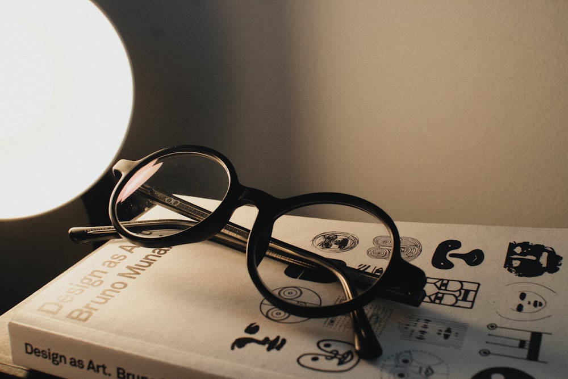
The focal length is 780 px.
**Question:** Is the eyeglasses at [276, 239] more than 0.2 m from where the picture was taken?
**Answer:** Yes.

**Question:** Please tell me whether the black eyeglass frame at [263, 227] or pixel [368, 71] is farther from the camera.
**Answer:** That would be pixel [368, 71].

